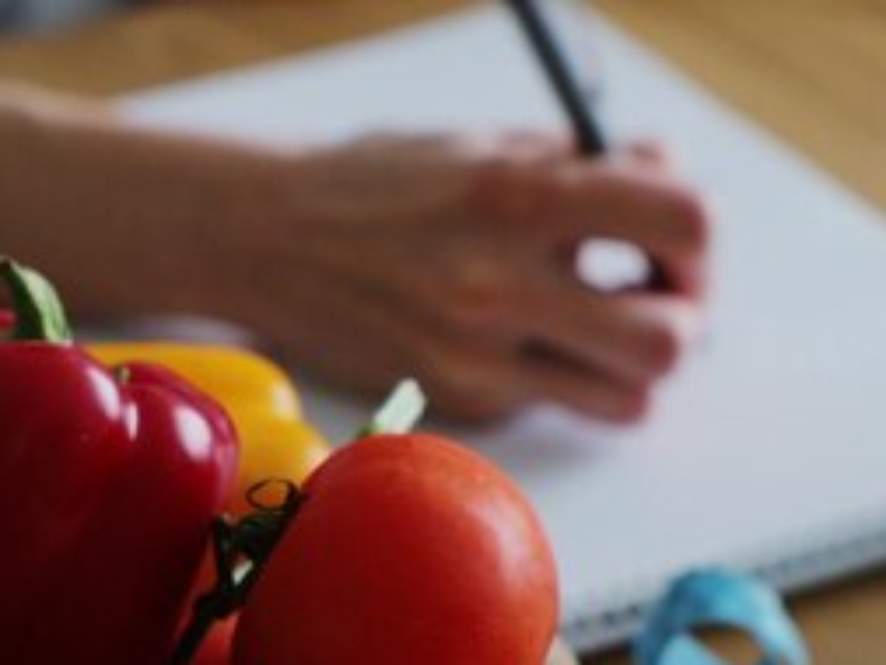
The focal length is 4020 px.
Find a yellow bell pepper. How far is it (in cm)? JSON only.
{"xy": [243, 404], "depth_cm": 85.3}
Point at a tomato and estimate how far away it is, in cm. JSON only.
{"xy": [397, 614], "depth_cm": 72.4}
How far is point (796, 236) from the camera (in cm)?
112.4
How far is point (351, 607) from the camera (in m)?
0.72
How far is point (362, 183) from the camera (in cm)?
109.1
